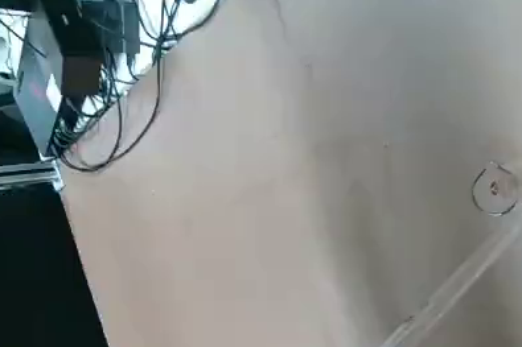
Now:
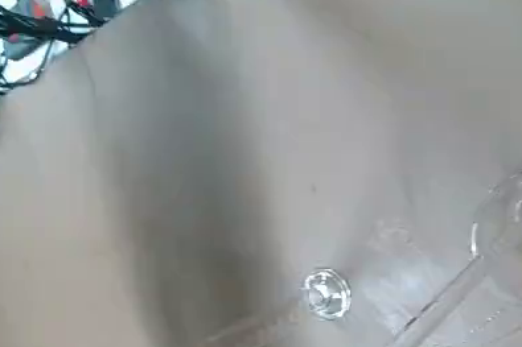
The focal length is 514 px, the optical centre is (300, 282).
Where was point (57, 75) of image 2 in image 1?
[235, 5]
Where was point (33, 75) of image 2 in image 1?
[204, 17]
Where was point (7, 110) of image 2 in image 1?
[175, 60]
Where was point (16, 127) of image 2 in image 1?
[185, 76]
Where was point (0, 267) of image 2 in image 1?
[160, 232]
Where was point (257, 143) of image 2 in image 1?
[494, 4]
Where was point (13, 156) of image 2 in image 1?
[180, 108]
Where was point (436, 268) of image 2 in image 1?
out of view
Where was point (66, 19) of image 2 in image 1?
out of view
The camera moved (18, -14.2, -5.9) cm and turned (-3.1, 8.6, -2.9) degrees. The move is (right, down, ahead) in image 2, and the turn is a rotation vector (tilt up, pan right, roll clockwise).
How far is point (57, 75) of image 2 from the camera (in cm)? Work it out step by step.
Match in image 1: (235, 5)
Lens distortion: small
Corrected for the turn = (235, 5) rotated by (3.1, -8.6, 2.9) degrees = (167, -46)
Disparity in y = -46 − 75 = -121 px
Pixels from centre = -46 − 282 = -328 px
Depth = (focal length × move down − pixels from centre × move ahead) ÷ disparity = (514 × (-14.2) − (-328) × (-5.9)) ÷ (-121) = (-7298.8 − 1935.2) ÷ (-121) = -9234 ÷ (-121) = 76.3 cm
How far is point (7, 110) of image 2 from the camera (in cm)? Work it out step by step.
Match in image 1: (175, 60)
Lens distortion: small
Corrected for the turn = (175, 60) rotated by (3.1, -8.6, 2.9) degrees = (98, 6)
Disparity in y = 6 − 110 = -104 px
Pixels from centre = 6 − 282 = -276 px
Depth = (focal length × move down − pixels from centre × move ahead) ÷ disparity = (514 × (-14.2) − (-276) × (-5.9)) ÷ (-104) = (-7298.8 − 1628.4) ÷ (-104) = -8927.2 ÷ (-104) = 85.8 cm
